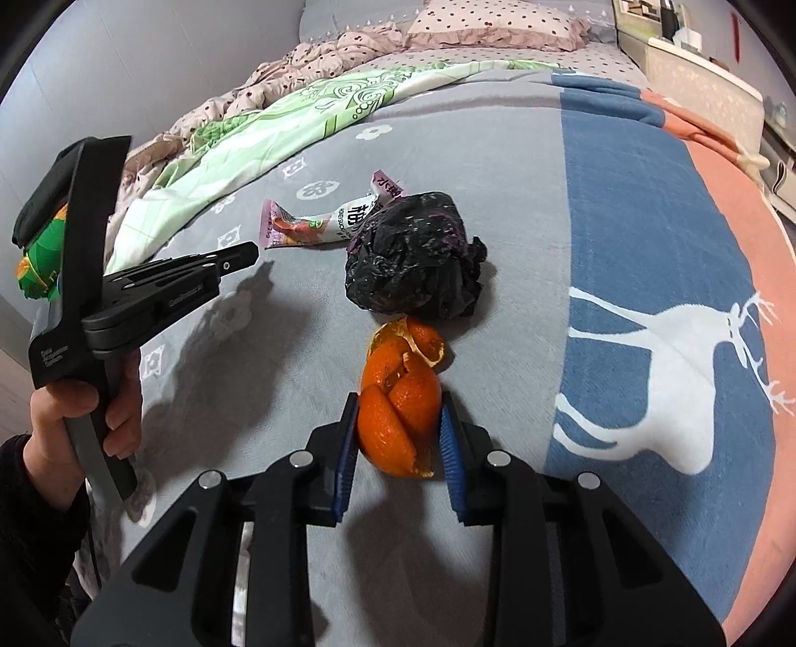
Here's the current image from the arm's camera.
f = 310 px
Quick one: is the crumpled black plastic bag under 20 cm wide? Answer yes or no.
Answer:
yes
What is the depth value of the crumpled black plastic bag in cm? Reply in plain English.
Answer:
Approximately 11.9 cm.
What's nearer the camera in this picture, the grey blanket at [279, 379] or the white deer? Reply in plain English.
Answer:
The white deer sits closer.
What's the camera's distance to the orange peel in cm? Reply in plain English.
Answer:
Close to 9.9 cm.
